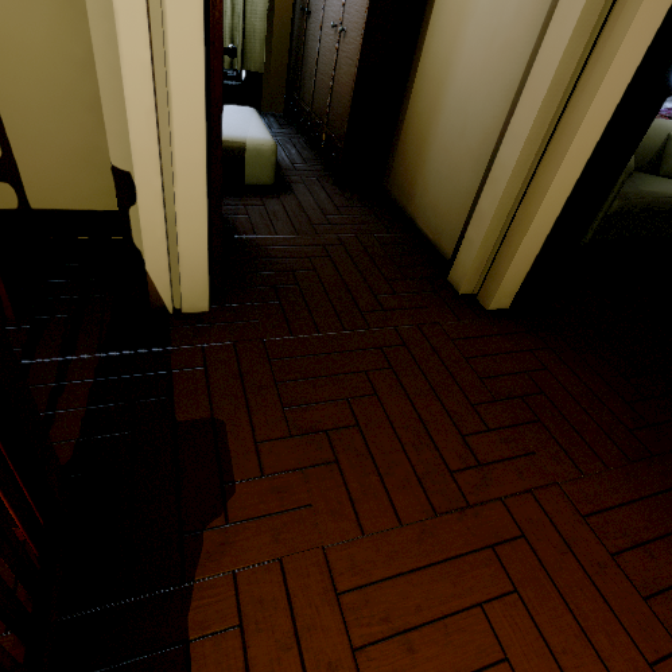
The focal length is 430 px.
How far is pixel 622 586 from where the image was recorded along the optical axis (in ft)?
4.92

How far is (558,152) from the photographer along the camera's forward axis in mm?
2032

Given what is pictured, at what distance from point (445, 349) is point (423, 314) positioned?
290 mm

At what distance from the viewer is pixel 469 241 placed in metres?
2.55

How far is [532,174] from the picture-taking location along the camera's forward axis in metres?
2.23

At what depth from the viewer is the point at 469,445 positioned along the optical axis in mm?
1834

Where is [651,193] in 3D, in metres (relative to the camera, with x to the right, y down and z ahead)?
(2.54, -1.16, 3.44)

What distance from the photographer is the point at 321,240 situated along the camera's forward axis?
115 inches

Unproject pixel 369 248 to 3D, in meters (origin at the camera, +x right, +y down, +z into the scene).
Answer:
(0.23, -0.61, 2.94)

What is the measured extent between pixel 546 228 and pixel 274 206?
73.1 inches

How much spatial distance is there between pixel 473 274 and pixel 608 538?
150 cm

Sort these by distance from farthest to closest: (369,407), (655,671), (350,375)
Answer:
(350,375), (369,407), (655,671)

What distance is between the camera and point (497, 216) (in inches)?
92.9

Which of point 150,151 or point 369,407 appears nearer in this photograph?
point 150,151

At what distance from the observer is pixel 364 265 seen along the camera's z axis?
9.06 feet

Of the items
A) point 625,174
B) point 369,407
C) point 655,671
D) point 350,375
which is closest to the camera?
point 655,671

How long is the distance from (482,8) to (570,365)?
6.94ft

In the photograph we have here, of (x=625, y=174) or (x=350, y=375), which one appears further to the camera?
(x=625, y=174)

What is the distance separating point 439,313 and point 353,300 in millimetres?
512

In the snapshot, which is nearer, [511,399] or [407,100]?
[511,399]

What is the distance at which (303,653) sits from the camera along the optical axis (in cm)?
121

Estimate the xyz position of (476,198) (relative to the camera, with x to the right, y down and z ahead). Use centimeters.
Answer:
(88, -86, 267)

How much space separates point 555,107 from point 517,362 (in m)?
1.26
